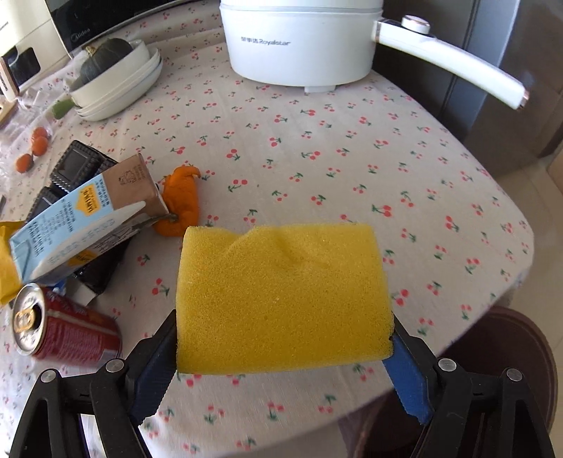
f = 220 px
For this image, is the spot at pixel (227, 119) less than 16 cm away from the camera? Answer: nope
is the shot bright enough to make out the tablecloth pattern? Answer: yes, bright enough
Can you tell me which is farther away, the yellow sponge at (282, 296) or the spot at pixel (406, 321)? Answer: the spot at pixel (406, 321)
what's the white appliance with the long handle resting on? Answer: the table with the floral cloth
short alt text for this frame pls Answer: Gripper holding a sponge over a cluttered table
